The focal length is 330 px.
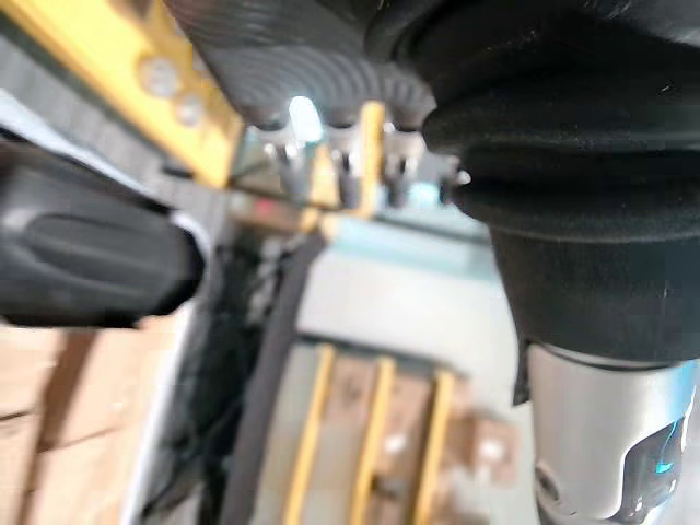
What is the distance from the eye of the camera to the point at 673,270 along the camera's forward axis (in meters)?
0.066

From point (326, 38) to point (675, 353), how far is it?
0.336 feet

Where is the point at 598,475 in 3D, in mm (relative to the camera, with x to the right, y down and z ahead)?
(66, 57, 92)

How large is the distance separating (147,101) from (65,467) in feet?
2.255

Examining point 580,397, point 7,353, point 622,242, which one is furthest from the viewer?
point 7,353

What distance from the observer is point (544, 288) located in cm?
7.9

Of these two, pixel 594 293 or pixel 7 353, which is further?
pixel 7 353

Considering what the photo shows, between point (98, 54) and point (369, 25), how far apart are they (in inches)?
29.61

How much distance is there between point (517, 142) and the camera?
0.061 metres

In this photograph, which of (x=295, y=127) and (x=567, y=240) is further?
(x=295, y=127)

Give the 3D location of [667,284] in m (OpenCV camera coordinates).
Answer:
(0.062, 0.003, 0.067)

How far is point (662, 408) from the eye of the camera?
0.081 metres

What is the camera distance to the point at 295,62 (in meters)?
0.083

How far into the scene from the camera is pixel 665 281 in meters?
0.067

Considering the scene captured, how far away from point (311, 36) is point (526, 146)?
0.051 meters

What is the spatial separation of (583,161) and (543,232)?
0.014 meters

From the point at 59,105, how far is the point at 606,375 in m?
1.042

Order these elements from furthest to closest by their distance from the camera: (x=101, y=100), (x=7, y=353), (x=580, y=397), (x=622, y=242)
(x=101, y=100) → (x=7, y=353) → (x=580, y=397) → (x=622, y=242)

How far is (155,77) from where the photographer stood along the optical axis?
68.2cm

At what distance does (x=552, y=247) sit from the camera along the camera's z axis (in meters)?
0.072

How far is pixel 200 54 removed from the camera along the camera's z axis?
0.085 meters

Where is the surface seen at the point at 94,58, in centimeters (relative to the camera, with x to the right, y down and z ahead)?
(-45.4, -36.5, 56.4)

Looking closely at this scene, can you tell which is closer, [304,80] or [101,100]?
[304,80]
